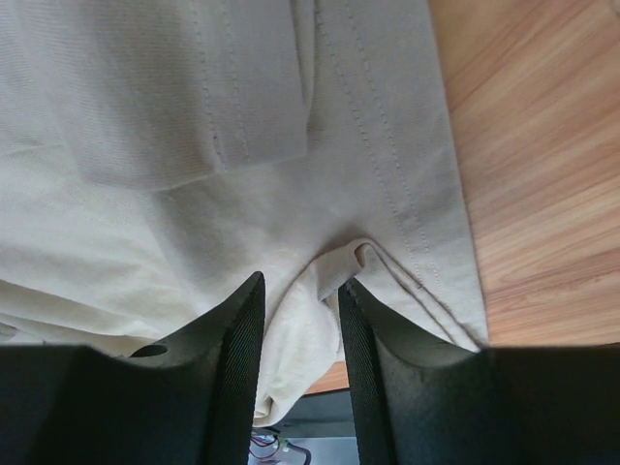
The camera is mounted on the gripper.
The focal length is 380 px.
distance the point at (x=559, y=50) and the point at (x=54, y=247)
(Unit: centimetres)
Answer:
22.3 cm
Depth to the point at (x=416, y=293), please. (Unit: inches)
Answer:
6.5 in
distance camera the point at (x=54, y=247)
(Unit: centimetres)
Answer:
19.4 cm
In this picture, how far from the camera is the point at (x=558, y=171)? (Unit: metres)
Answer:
0.103 m
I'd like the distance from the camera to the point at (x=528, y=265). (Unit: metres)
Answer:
0.137 m
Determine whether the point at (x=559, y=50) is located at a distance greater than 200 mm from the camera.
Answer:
no
